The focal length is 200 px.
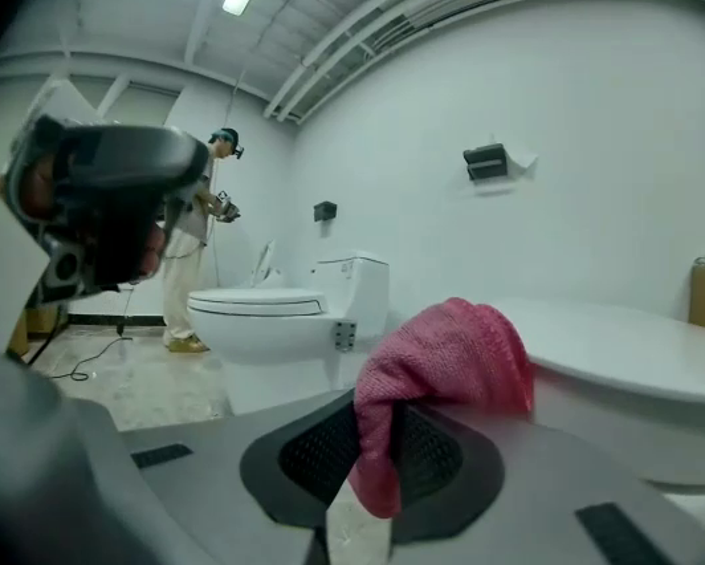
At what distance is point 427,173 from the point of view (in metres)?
0.904

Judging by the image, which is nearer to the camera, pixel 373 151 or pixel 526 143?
pixel 526 143

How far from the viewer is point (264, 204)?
216.2 cm

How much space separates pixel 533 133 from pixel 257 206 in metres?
2.400

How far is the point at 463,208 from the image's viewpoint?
0.766m

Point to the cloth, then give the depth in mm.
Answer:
(437, 370), 70 mm

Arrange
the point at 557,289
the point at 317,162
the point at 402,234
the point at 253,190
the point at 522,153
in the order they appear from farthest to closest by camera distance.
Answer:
the point at 253,190 > the point at 317,162 > the point at 402,234 > the point at 522,153 > the point at 557,289

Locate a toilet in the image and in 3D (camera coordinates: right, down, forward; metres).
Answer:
[280,318], at (-0.214, 0.105, 0.577)

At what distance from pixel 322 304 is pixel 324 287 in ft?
0.710

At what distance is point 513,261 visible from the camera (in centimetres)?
60.3

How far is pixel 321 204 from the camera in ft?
4.759

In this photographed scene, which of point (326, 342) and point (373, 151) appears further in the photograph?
point (373, 151)

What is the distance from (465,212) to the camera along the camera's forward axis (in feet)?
2.482

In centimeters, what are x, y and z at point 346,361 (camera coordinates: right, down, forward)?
(-2.8, 31.2, 76.4)

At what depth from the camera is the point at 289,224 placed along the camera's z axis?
2.065 meters

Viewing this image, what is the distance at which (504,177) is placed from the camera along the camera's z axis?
0.631m

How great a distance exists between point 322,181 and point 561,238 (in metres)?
1.678

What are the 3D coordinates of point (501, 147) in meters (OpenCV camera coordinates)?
(0.551, -0.534, 0.571)

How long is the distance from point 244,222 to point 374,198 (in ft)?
5.133
